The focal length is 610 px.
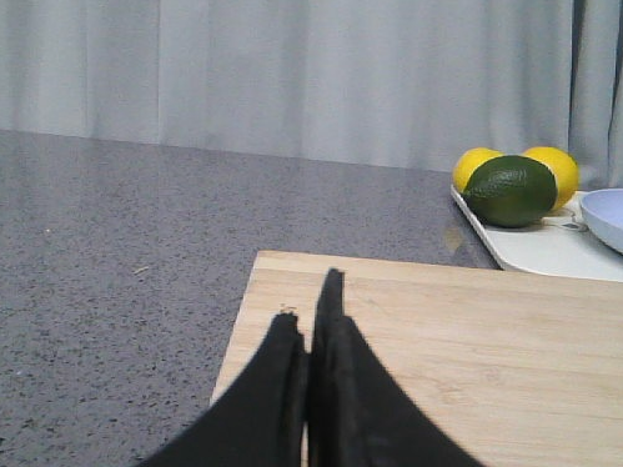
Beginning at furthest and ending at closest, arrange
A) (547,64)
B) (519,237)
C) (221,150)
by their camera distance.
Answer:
(221,150)
(547,64)
(519,237)

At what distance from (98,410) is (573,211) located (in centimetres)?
53.5

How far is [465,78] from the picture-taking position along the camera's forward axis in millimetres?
751

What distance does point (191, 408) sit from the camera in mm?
279

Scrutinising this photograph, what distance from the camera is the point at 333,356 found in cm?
9.8

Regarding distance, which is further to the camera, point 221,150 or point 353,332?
point 221,150

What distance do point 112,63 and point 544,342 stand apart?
62.5 centimetres

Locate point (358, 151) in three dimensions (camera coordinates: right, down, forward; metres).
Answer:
(0.062, -0.106, 0.793)

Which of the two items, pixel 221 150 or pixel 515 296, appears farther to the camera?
pixel 221 150

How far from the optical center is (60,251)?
0.441 metres

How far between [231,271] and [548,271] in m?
0.243

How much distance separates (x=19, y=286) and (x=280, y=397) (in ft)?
1.141

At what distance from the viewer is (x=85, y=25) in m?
0.742

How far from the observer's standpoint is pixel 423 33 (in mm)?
735

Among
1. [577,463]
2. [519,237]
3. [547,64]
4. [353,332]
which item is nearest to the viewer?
[353,332]

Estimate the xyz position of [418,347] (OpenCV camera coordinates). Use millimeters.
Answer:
(55, 59, 315)

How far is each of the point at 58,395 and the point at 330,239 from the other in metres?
0.274

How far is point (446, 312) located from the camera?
1.173 feet

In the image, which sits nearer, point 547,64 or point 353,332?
point 353,332

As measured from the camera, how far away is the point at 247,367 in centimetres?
9.6

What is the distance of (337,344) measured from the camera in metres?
0.101

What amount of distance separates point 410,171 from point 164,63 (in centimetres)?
33.5

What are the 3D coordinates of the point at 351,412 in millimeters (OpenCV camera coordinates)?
(5, 23, 80)
